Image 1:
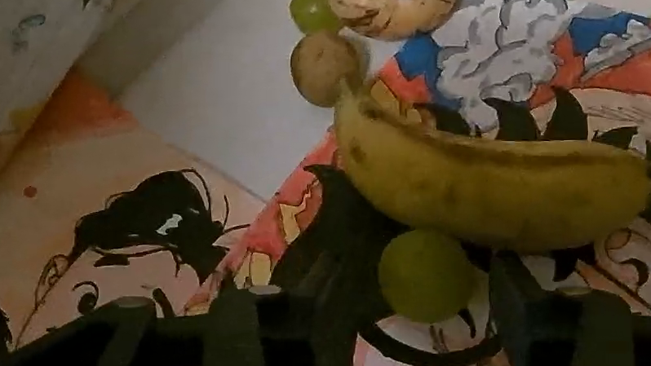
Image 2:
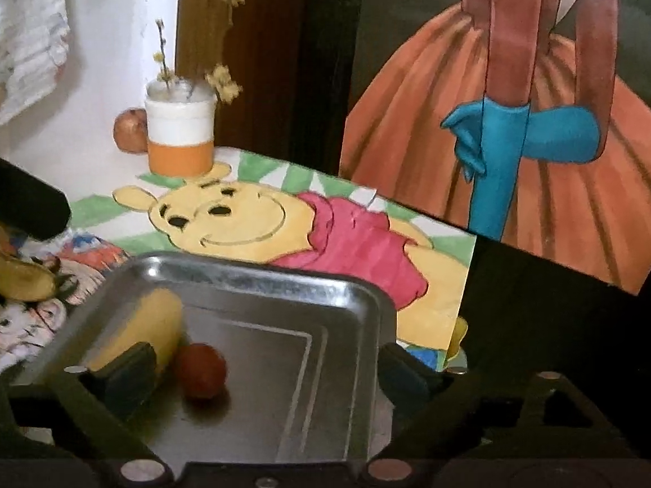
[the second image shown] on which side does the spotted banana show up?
Left.
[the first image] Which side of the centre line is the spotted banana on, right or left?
Right.
